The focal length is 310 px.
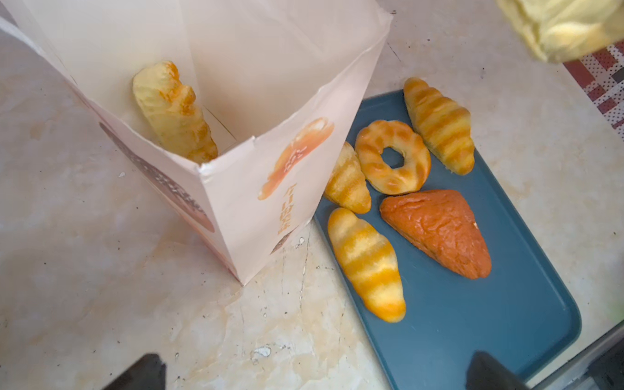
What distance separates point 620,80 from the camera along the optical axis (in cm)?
58.0

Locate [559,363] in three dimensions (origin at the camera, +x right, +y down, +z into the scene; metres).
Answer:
(0.301, 0.191, 0.374)

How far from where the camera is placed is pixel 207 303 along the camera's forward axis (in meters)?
0.331

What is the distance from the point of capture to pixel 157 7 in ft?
0.892

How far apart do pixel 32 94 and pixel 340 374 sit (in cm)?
47.6

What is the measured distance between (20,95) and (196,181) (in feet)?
1.383

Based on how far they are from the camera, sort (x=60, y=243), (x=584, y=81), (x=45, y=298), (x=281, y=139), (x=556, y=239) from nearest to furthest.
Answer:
(x=281, y=139)
(x=45, y=298)
(x=60, y=243)
(x=556, y=239)
(x=584, y=81)

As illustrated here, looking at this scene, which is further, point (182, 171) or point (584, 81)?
point (584, 81)

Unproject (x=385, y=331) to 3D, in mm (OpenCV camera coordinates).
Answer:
(83, 142, 346)

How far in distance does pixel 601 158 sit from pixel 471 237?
353 millimetres

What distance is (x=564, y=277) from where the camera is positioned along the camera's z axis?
16.47 inches

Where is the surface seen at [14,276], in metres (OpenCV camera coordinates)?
(-0.292, 0.075, 0.310)

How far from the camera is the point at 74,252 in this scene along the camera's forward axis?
328 millimetres

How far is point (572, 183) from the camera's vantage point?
0.486m

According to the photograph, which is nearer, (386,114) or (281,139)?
(281,139)

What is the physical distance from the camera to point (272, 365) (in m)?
0.319

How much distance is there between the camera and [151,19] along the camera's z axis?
0.910ft

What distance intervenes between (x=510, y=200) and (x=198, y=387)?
0.443m

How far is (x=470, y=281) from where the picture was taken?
1.271ft

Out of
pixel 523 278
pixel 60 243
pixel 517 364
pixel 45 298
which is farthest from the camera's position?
pixel 523 278

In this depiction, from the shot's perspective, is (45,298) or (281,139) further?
(45,298)

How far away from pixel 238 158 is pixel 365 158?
293mm

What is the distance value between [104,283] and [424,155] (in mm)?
397
